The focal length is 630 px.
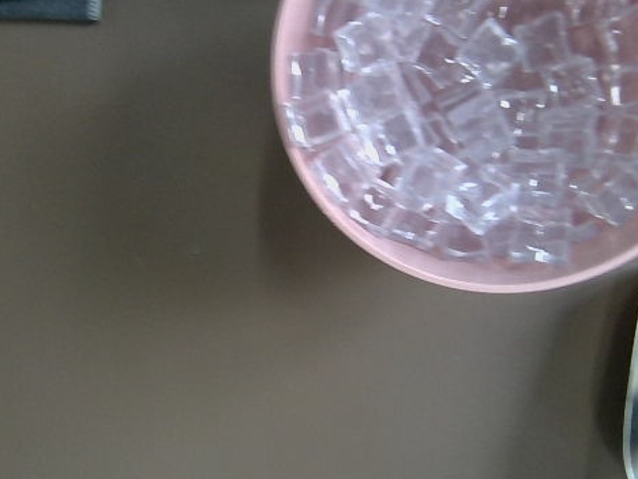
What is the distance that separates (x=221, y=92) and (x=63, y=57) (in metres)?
0.100

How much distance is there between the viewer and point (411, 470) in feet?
1.250

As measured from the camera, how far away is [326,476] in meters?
0.382

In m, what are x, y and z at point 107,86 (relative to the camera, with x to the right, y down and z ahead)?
(-0.129, -0.093, 0.376)

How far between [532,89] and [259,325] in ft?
0.655

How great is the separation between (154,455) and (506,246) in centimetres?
24.4

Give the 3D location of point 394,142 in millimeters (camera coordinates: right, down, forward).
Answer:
(38, -49, 320)

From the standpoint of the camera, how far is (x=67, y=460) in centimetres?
38.6

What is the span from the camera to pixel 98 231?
0.380 m

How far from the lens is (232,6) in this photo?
1.221ft

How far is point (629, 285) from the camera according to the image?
1.230 ft

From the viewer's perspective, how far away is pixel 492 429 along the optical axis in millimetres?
379

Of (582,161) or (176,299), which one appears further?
(176,299)

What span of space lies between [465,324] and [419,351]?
0.031m

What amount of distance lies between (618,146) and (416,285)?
0.128 m

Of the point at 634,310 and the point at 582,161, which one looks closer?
the point at 582,161

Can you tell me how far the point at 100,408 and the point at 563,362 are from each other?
0.922 ft

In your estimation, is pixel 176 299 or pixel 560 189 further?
pixel 176 299

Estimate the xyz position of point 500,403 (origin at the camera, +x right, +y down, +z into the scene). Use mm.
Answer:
(107, 97, 378)

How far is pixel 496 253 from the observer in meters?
0.306

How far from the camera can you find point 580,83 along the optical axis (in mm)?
328
